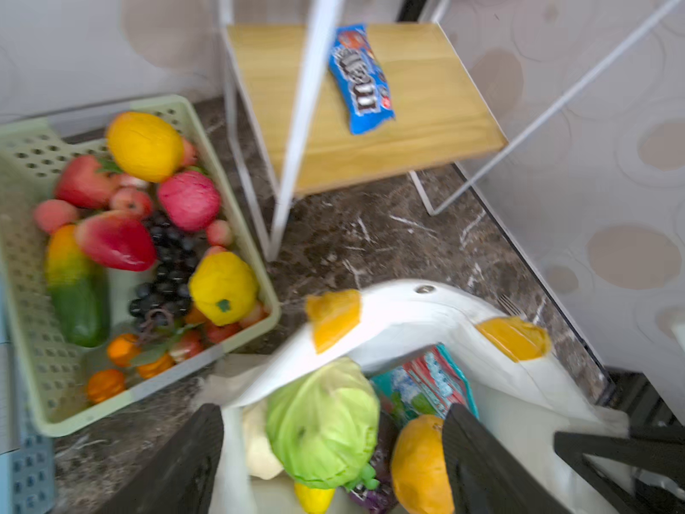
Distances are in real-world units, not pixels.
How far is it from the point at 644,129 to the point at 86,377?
28.59 inches

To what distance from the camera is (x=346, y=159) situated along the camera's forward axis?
28.5 centimetres

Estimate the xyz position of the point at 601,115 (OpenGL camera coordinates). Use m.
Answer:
(0.363, 0.186, -0.418)

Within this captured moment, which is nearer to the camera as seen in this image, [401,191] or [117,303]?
[117,303]

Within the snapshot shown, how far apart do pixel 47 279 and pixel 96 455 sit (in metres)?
0.175

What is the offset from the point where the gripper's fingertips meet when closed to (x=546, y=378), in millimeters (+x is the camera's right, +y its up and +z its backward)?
(148, -29, -114)

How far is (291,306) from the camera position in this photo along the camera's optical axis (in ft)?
1.260

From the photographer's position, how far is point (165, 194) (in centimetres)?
32.5

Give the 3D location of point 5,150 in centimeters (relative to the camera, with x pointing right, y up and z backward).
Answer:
(-35.9, 10.6, -29.0)

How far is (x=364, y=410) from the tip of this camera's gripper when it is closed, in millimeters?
156

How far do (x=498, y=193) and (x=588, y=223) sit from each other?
0.497ft

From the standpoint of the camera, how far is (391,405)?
1.033 ft

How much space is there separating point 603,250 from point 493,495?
0.571 meters

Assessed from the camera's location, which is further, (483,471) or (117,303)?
(117,303)

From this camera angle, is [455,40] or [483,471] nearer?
[483,471]

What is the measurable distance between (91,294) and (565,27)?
0.670m

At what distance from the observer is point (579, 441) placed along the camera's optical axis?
19.7 centimetres

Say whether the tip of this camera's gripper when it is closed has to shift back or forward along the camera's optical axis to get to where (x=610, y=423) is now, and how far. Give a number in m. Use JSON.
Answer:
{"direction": "forward", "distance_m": 0.094}

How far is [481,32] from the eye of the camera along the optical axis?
0.491 m

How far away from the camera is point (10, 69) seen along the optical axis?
0.308m

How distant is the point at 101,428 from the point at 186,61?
45.4 cm

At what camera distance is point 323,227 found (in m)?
0.438

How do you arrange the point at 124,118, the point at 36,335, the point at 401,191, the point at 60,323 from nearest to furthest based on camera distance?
the point at 36,335
the point at 60,323
the point at 124,118
the point at 401,191

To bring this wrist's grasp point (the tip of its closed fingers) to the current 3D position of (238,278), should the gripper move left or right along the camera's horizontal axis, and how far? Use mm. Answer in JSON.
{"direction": "left", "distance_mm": 105}

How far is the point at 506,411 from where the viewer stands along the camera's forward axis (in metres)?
0.260

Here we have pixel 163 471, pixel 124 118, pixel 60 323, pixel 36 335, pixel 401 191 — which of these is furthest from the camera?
pixel 401 191

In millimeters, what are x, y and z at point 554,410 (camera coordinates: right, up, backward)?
(154, -105, -215)
